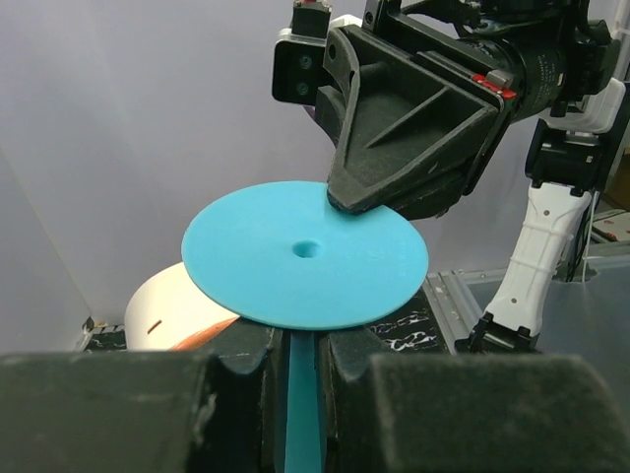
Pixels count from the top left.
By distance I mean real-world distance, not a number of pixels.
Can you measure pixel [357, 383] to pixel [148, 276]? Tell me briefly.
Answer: approx 854 millimetres
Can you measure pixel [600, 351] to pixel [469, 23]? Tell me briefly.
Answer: approx 641 millimetres
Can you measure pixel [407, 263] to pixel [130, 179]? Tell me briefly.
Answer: approx 686 millimetres
